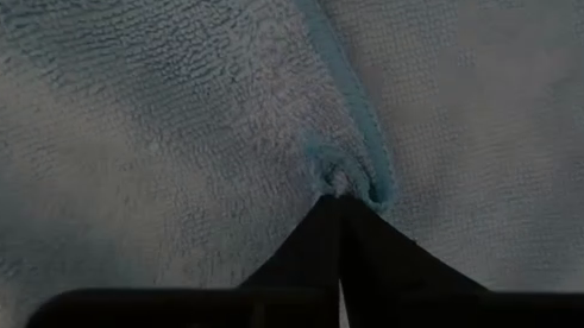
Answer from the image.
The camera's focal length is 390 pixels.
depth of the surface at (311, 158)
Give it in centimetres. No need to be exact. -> Maybe 11cm.
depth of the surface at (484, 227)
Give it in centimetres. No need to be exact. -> Maybe 12cm.
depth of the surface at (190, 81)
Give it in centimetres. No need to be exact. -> Maybe 11cm.
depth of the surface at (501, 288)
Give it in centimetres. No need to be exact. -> Maybe 12cm.
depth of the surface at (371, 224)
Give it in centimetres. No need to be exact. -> Maybe 9cm.
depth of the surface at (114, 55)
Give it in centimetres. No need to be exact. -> Maybe 11cm.
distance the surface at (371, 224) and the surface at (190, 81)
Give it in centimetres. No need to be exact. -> They're about 6cm apart.
